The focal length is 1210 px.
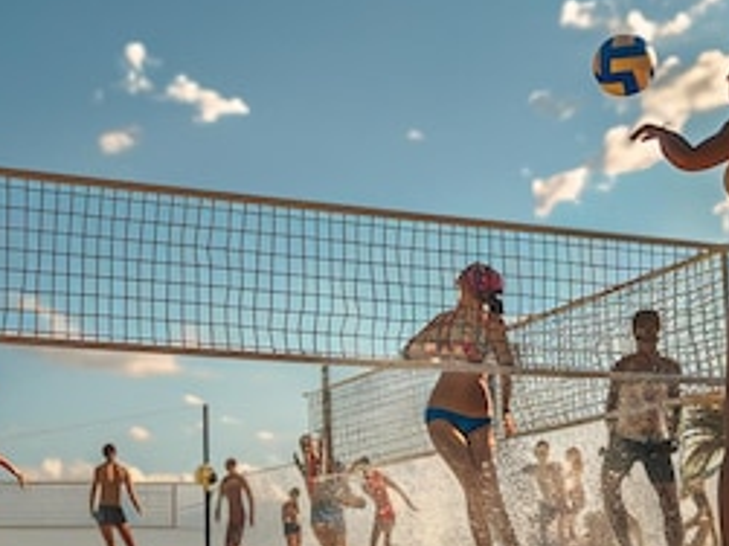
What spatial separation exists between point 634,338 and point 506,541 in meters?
1.95

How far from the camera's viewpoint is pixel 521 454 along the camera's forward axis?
8.48m

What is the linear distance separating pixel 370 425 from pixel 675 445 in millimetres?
4708

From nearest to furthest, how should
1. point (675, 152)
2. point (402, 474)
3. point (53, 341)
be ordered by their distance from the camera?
point (675, 152) < point (53, 341) < point (402, 474)

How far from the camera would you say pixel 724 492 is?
5.04 m

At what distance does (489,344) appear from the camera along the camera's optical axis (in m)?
7.10

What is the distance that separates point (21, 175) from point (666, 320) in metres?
4.68

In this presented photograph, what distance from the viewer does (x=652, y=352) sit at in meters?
8.11

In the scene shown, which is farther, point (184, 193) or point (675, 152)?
point (184, 193)

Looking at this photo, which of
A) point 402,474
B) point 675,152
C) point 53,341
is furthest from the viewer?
point 402,474

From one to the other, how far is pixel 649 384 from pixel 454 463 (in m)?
1.88

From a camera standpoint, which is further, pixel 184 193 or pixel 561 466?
pixel 561 466

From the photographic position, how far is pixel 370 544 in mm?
14720

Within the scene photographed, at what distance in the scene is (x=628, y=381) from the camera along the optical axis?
8096 mm

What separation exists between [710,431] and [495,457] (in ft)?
103

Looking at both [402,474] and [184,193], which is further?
[402,474]

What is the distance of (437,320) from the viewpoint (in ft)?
23.3

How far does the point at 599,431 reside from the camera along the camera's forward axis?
30.3ft

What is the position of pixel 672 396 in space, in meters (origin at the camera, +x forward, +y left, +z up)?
(8.40, -2.04, -0.83)

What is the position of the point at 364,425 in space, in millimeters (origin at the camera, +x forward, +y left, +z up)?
(12874, 19, -1617)

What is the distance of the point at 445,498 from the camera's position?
12343 mm

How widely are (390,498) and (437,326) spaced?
9304mm

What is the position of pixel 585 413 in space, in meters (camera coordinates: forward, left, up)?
(9.16, -1.61, -1.04)
